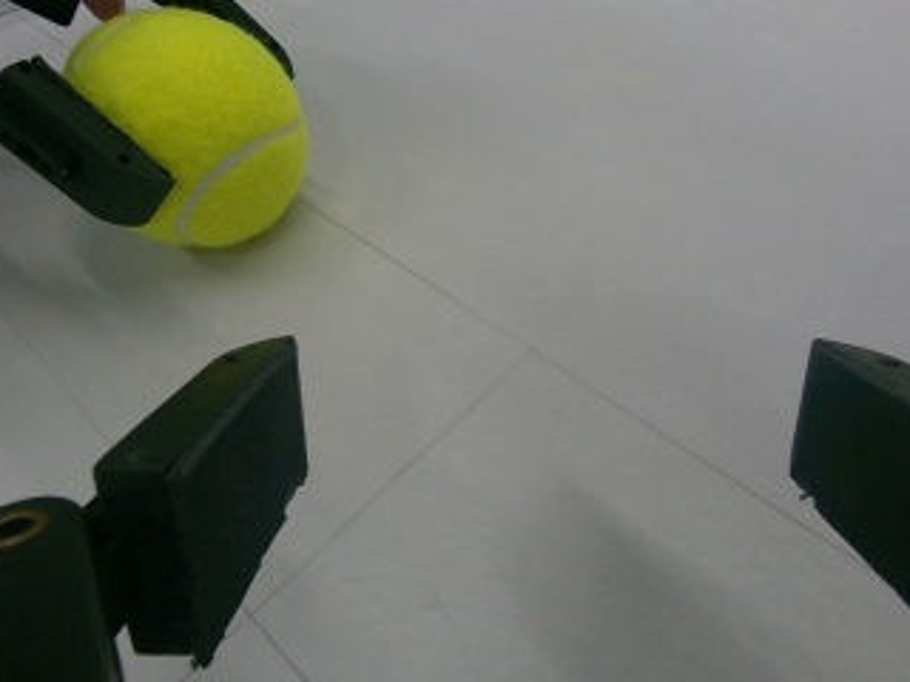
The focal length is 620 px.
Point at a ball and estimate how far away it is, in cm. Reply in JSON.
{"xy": [194, 120], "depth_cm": 15.7}
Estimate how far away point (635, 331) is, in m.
0.17
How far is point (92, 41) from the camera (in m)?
0.16
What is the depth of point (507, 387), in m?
0.16
